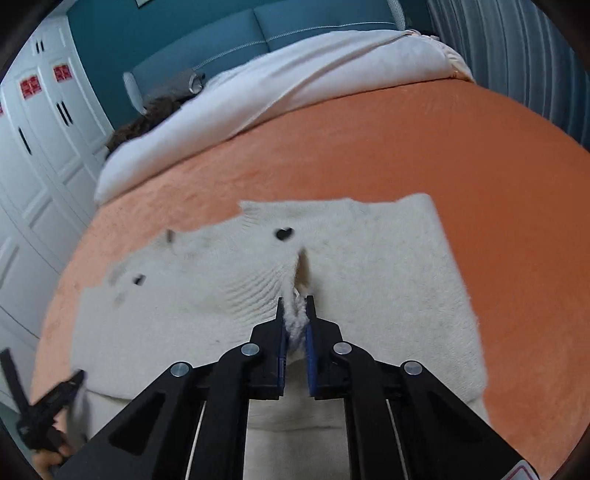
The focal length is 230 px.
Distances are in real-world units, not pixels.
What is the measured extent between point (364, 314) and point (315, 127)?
44.6 cm

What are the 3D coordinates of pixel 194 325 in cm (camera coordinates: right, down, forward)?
(-10.0, 7.7, 20.1)

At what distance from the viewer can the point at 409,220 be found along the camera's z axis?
0.647 ft

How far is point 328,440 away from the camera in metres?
0.108

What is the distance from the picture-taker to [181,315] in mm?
214

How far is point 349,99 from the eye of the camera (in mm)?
578

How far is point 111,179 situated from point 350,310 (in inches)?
35.24

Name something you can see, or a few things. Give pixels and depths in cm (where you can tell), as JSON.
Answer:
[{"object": "sweater", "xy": [368, 266], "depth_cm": 18.3}, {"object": "white duvet", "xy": [295, 88], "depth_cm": 55.9}, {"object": "teal headboard", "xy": [313, 26]}]

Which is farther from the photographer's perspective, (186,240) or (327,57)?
(327,57)

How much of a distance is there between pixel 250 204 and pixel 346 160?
0.545ft

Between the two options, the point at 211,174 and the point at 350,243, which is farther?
the point at 211,174

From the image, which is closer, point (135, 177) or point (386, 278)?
point (386, 278)

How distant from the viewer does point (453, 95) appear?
48.4 centimetres

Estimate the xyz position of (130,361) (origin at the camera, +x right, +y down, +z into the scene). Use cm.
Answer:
(-19.6, 13.4, 19.1)

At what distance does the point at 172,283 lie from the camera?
25.0 centimetres

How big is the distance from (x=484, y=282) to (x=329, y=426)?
0.174m

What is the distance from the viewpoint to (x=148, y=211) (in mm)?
444

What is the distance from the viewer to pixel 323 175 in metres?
0.320
